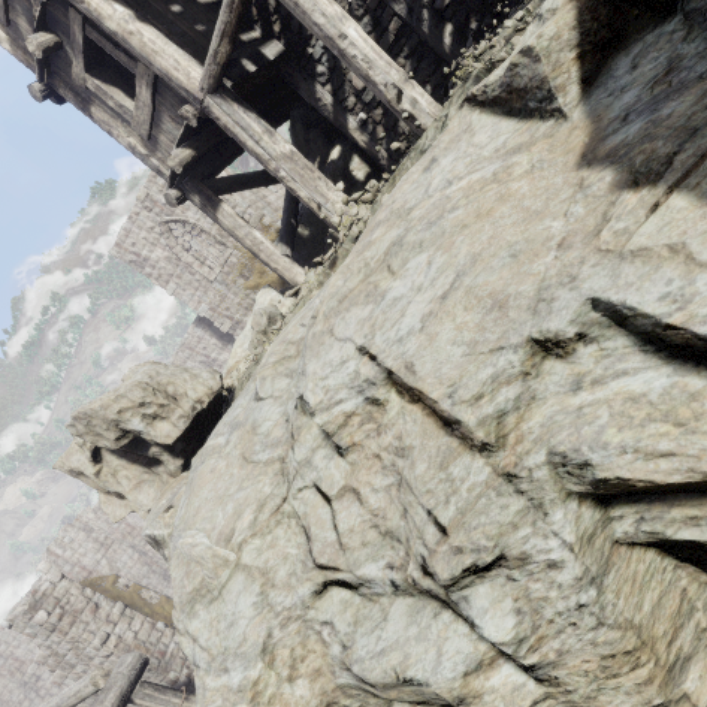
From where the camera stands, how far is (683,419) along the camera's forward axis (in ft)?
7.78

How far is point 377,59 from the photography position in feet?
19.0

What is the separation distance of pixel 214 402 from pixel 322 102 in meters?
5.85

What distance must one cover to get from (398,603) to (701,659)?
2.15 meters

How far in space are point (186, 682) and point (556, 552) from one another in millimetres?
17478

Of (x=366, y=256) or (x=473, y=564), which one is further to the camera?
(x=366, y=256)

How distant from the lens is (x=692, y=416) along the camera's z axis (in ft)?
7.69

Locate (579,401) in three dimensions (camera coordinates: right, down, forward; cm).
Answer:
(137, 28, 280)

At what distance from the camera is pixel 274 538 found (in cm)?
523

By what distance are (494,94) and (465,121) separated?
1.28 feet

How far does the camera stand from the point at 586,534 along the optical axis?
9.73ft

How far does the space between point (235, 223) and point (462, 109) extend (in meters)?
6.09

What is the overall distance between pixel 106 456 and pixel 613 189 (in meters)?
8.95

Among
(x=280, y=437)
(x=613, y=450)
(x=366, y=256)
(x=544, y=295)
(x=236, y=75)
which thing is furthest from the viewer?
(x=236, y=75)

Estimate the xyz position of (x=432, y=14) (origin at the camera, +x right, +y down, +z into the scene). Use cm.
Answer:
(122, -524, 693)

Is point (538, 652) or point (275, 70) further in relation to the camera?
point (275, 70)

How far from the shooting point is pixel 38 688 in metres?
31.1

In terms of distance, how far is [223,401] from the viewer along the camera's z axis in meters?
8.72

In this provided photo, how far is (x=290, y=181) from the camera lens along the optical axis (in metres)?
7.73

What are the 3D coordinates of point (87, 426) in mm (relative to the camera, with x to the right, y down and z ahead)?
(-3956, 1061, 7743)

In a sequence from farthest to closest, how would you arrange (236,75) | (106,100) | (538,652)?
(106,100), (236,75), (538,652)

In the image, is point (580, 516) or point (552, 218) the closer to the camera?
point (580, 516)

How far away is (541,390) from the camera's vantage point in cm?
299
